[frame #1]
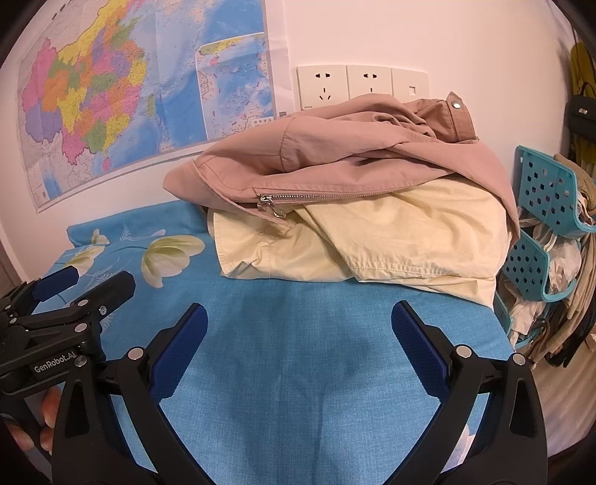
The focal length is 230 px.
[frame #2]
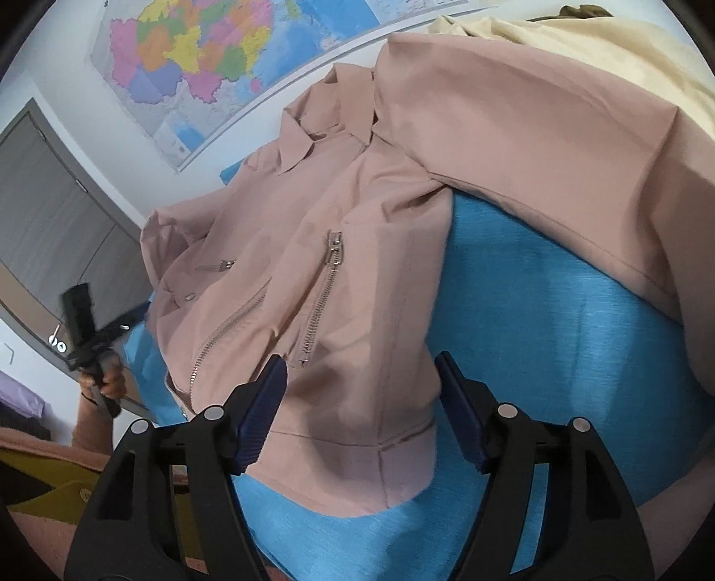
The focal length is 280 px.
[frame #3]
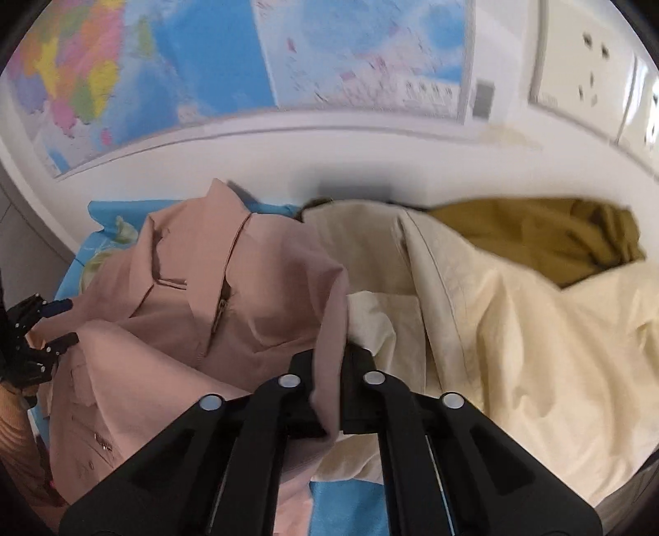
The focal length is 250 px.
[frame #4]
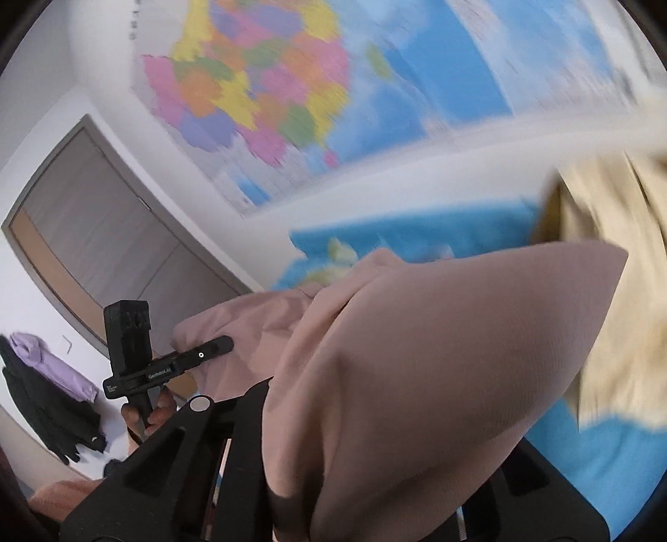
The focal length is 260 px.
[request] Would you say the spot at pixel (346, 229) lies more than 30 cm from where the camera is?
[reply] yep
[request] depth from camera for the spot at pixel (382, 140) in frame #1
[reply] I'd say 19.2 cm.
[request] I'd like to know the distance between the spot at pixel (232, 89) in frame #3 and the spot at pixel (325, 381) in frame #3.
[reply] 17.2 cm
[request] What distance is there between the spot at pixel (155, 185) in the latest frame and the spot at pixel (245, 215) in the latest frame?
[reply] Somewhere around 77.6 cm.
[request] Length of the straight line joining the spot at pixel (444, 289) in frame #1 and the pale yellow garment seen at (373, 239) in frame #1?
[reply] Roughly 9.4 cm.
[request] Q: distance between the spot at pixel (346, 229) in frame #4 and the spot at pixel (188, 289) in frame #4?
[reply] I get 110.5 cm.
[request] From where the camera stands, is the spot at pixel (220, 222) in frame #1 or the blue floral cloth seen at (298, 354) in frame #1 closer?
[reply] I'd say the blue floral cloth seen at (298, 354) in frame #1.
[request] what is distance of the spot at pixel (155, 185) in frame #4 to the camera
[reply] About 102.3 cm.
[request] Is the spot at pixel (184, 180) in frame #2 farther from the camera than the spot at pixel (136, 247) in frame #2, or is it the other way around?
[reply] The spot at pixel (136, 247) in frame #2 is more distant.
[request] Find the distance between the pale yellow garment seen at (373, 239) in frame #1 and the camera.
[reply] 18.7 cm or so.
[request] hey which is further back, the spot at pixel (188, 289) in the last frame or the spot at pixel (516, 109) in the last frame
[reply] The spot at pixel (188, 289) in the last frame, it's more distant.
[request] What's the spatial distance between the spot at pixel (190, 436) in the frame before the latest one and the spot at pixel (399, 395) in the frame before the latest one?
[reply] I get 6.5 cm.
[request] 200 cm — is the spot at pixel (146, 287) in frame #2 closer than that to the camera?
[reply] yep
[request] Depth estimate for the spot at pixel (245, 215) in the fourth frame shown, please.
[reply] It's roughly 72.3 cm from the lens.
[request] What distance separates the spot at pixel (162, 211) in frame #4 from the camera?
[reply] Its depth is about 107.4 cm.
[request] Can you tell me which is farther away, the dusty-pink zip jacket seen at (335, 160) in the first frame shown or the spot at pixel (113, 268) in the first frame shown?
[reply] The spot at pixel (113, 268) in the first frame shown sits farther back.
